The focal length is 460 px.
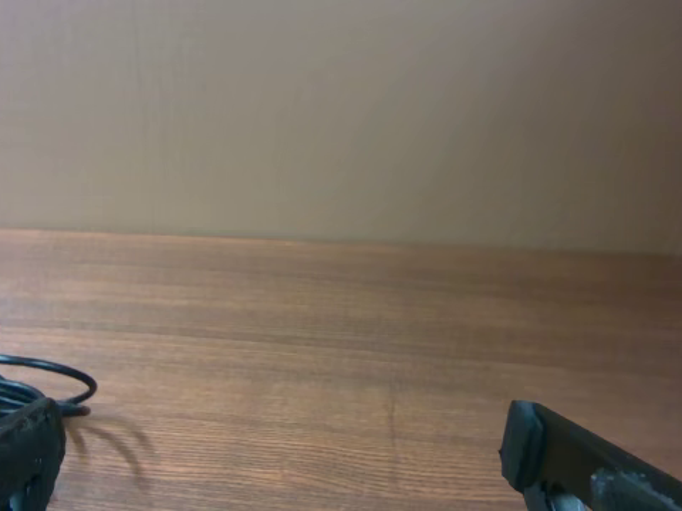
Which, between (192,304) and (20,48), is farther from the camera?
(20,48)

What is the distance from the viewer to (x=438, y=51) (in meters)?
0.53

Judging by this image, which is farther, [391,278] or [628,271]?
[628,271]

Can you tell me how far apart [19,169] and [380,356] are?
1.763ft

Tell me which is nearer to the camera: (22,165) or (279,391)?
(279,391)

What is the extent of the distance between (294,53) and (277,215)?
0.667 ft

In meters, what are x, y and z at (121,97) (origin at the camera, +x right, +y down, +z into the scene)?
(-0.272, -0.196, 0.542)

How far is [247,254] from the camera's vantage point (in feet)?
1.89

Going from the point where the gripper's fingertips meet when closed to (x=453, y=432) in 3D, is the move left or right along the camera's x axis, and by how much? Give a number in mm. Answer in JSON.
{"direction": "right", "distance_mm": 90}

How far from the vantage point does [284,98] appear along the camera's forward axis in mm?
551

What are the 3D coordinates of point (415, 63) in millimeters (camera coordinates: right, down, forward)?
(84, -221, 538)

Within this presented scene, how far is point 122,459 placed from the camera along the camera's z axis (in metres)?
0.29

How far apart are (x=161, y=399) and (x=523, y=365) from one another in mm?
305

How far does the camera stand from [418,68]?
21.30 inches

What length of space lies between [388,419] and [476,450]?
6.2 cm

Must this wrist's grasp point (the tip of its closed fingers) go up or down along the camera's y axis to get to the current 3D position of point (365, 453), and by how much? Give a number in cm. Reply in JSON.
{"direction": "down", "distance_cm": 10.0}

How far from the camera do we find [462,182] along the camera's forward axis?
0.60 metres

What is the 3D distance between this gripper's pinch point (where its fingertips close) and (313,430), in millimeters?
252

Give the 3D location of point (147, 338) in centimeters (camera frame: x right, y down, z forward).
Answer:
(-17.9, 7.7, 40.7)

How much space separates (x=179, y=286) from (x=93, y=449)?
0.731 ft

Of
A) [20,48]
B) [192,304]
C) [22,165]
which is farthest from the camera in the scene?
[22,165]

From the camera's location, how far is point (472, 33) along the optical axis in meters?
0.53

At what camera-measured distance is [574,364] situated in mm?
422

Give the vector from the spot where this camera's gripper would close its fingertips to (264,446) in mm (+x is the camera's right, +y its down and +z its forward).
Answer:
(-42, 97, 219)

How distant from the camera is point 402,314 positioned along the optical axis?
476mm

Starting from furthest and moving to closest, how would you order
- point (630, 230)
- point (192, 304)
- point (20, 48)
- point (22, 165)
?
1. point (630, 230)
2. point (22, 165)
3. point (20, 48)
4. point (192, 304)

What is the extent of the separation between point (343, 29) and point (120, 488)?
0.49m
